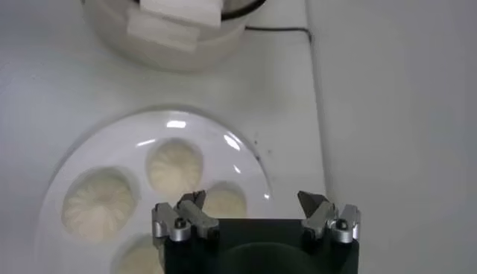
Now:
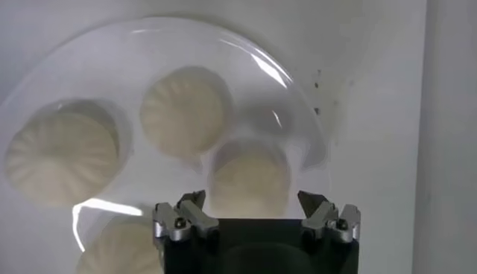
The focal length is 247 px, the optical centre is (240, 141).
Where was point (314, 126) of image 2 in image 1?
[258, 169]
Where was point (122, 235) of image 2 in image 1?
[138, 258]
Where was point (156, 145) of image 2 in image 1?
[157, 193]
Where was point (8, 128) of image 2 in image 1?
[57, 192]
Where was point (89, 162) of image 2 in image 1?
[120, 207]
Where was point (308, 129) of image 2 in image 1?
[255, 171]
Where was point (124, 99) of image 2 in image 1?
[134, 164]
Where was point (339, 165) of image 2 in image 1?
[278, 193]
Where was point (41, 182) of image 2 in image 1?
[92, 223]
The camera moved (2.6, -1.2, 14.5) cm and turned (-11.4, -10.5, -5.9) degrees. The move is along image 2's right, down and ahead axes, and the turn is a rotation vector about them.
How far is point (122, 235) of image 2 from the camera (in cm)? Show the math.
Same point in image 1: (138, 258)
Lens distortion: small
Corrected for the turn = (138, 258) rotated by (11.4, 10.5, 5.9) degrees = (185, 190)
Disparity in x = 185 - 122 = 63 px
Pixels from centre = 185 - 240 = -55 px
Depth = (focal length × move right - pixels from centre × move ahead) / disparity = (247 × 2.6 - (-55) × 14.5) / 63 = (642.2 - (-797.5)) / 63 = 1439.7 / 63 = 22.9 cm
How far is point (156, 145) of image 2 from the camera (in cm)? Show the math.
Same point in image 1: (157, 193)
Lens distortion: small
Corrected for the turn = (157, 193) rotated by (11.4, 10.5, 5.9) degrees = (204, 136)
Disparity in x = 204 - 156 = 48 px
Pixels from centre = 204 - 240 = -36 px
Depth = (focal length × move right - pixels from centre × move ahead) / disparity = (247 × 2.6 - (-36) × 14.5) / 48 = (642.2 - (-522)) / 48 = 1164.2 / 48 = 24.3 cm
